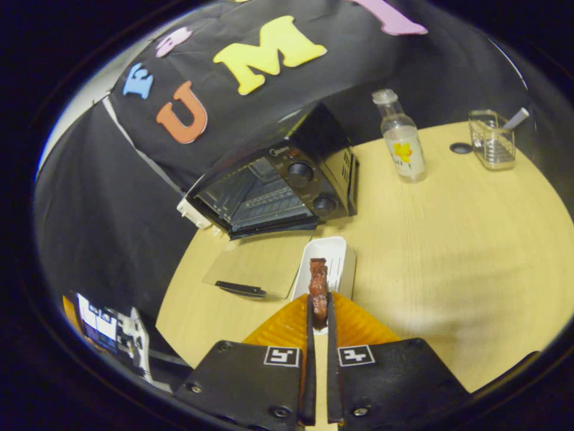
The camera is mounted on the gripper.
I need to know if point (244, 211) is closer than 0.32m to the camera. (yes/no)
No

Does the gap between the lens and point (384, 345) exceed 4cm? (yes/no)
Yes

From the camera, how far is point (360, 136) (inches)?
Approx. 22.1in

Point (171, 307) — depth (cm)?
Approx. 56.1cm

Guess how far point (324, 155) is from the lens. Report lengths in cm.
Approx. 28.2cm

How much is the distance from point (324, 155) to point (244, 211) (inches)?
Approx. 13.2in

